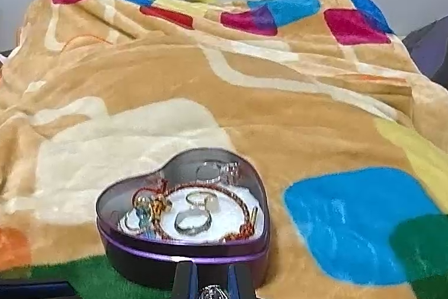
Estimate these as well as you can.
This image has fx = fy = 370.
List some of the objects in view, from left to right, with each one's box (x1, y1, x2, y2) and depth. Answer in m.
1. heart-shaped tin box: [96, 148, 271, 289]; 0.217 m
2. beaded bracelet: [152, 182, 257, 242]; 0.192 m
3. silver ring: [174, 207, 213, 237]; 0.211 m

